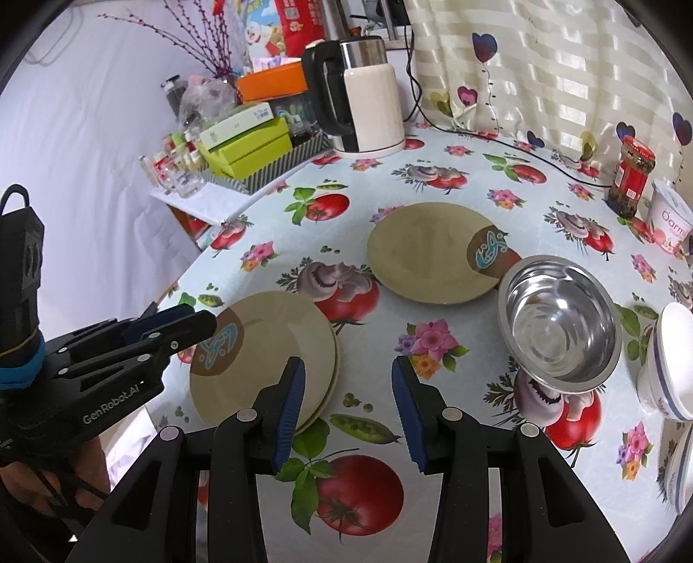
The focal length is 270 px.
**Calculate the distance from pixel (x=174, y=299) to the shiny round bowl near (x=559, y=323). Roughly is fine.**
19 inches.

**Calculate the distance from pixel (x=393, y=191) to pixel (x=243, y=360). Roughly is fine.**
12 inches.

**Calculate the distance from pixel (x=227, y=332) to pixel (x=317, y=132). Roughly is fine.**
20 inches.

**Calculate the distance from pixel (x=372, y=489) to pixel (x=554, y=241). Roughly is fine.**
13 inches.

